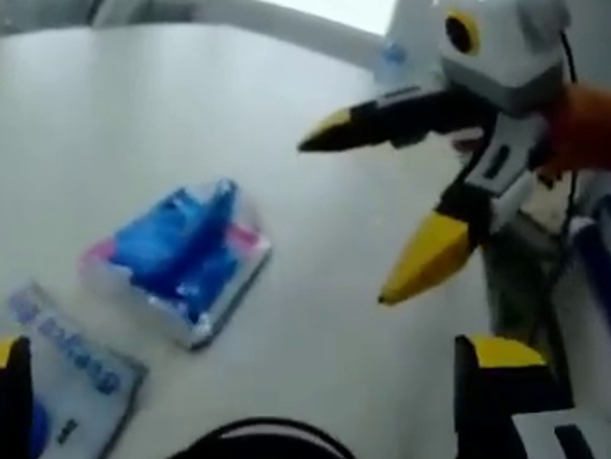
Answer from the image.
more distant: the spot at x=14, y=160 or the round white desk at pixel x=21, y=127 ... round white desk at pixel x=21, y=127
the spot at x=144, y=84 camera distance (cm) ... 57.5
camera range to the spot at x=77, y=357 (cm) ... 15.9
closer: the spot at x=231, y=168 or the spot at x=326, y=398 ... spot at x=326, y=398
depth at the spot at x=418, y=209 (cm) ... 49.1
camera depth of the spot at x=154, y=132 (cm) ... 43.2
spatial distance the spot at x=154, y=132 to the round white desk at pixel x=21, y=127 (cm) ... 18.1
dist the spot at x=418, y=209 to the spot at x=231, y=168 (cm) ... 26.0
